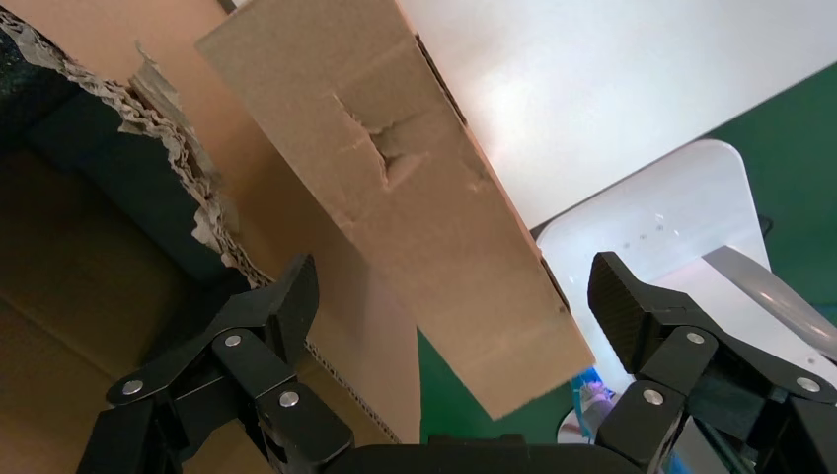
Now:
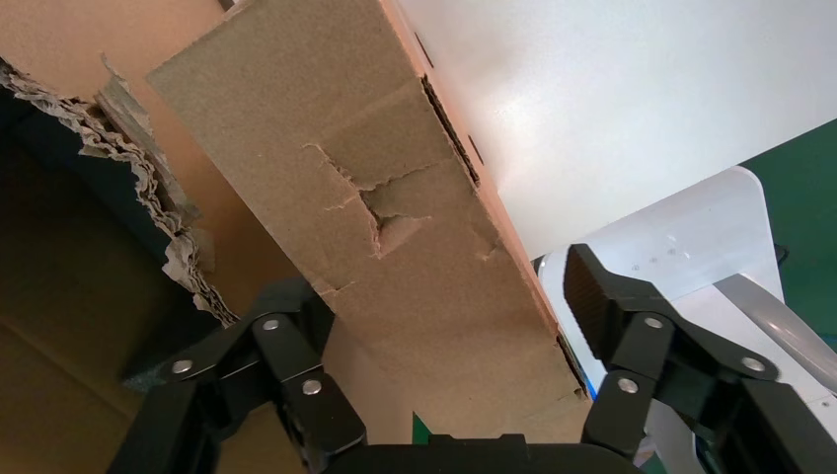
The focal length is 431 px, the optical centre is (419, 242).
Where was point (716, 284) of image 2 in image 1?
[704, 257]
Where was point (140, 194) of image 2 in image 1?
[174, 162]
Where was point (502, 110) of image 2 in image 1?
[489, 90]
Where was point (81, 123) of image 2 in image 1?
[122, 101]
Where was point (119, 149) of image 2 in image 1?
[155, 123]
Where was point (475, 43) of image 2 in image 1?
[459, 29]
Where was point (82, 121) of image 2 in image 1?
[123, 100]
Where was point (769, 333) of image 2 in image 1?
[761, 302]
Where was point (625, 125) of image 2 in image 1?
[604, 100]
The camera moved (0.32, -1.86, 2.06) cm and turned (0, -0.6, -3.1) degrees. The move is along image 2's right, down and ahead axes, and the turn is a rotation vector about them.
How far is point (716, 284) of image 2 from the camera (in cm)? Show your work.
Same point in image 1: (704, 257)
Lens distortion: small
With the camera's turn undone = (704, 257) rotated by (0, 0.6, 3.1) degrees = (709, 273)
Shift in y = 273 - 284 = -11 px
Pixels from centre = 273 - 242 = 31 px
Depth = (focal length * move down - pixels from centre * move ahead) / shift = (431 * (-1.86) - 31 * 2.06) / (-11) = (-801.66 - 63.86) / (-11) = -865.52 / (-11) = 78.7 cm
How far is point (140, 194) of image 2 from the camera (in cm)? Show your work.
Same point in image 1: (174, 162)
Lens distortion: small
With the camera's turn undone = (174, 162) rotated by (0, 0.6, 3.1) degrees = (185, 150)
Shift in x = 185 - 140 = 45 px
Pixels from centre = 185 - 419 = -234 px
Depth = (focal length * move right - pixels from centre * move ahead) / shift = (431 * 0.32 - (-234) * 2.06) / 45 = (137.92 - (-482.04)) / 45 = 619.96 / 45 = 13.8 cm
